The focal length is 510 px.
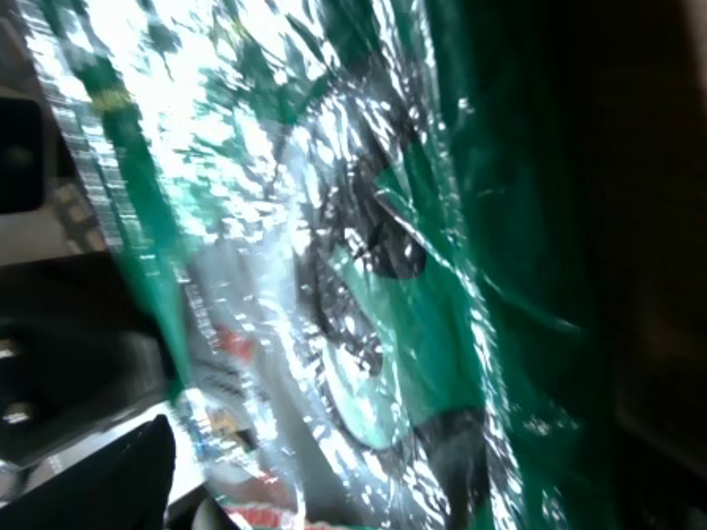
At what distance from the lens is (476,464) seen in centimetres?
7.7

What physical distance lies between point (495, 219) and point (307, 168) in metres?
0.032

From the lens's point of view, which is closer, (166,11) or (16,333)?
(166,11)

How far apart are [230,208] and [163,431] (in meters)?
0.042

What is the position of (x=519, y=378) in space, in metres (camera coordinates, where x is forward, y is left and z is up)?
(0.069, -0.023, -0.015)

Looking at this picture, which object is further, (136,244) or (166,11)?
(136,244)

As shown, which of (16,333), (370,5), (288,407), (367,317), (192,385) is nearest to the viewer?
(370,5)

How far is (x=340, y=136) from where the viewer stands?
74 millimetres

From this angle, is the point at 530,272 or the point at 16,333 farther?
the point at 16,333

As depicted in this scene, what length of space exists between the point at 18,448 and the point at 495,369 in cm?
16.3

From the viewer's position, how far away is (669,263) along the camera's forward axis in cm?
6.4

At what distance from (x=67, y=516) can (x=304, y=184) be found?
0.055 metres

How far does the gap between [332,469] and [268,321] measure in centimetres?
3.1

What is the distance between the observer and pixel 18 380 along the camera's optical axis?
6.39 inches

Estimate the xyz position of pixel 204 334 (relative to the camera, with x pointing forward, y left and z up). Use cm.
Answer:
(12.0, 3.4, -1.6)

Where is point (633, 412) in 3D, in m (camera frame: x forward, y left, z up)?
(0.088, -0.050, -0.026)

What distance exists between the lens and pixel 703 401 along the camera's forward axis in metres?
0.071

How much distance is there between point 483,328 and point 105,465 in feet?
0.188

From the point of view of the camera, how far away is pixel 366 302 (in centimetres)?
8.1

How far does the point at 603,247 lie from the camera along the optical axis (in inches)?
2.90

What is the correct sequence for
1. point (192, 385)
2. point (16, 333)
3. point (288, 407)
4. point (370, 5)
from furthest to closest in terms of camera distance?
point (16, 333)
point (192, 385)
point (288, 407)
point (370, 5)

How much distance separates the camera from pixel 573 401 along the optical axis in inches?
2.80

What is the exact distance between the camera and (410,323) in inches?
3.00
